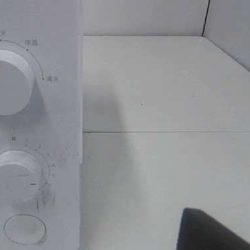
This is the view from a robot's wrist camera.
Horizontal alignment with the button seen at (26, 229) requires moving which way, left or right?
left
